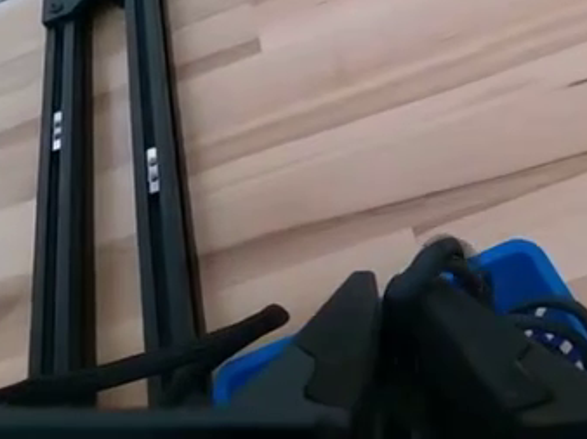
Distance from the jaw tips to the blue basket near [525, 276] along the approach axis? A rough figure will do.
Still 6cm.
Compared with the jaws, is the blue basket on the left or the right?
Hmm, right.
